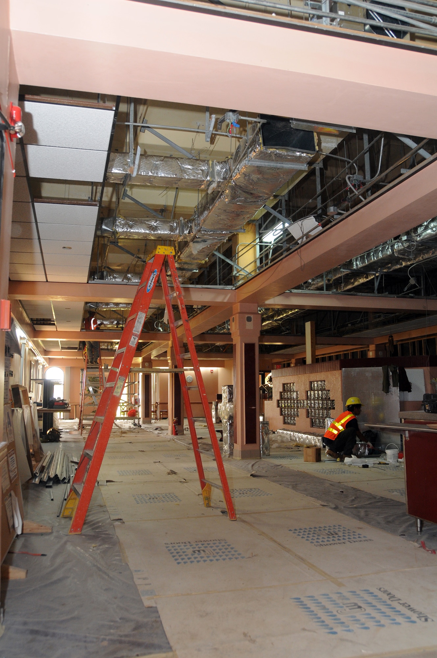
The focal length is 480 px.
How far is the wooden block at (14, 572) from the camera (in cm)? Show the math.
Opposite edges: (0, 571), (26, 574)
Actual span ≈ 16.6 cm
Apparent span = √((26 − 0)² + (574 − 571)²) = 26 px
Depth = focal length × actual span / apparent span = 480 × 16.6 / 26 = 306.5 cm
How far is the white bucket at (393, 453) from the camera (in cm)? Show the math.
Opposite edges: (392, 443), (392, 462)
Actual span ≈ 33.9 cm
Apparent span = 462 − 443 = 19 px
Depth = focal length × actual span / apparent span = 480 × 33.9 / 19 = 856.4 cm
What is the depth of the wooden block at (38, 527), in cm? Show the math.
Opposite edges: (22, 527), (52, 527)
Actual span ≈ 25.0 cm
Apparent span = 52 − 22 = 30 px
Depth = focal length × actual span / apparent span = 480 × 25.0 / 30 = 400.0 cm
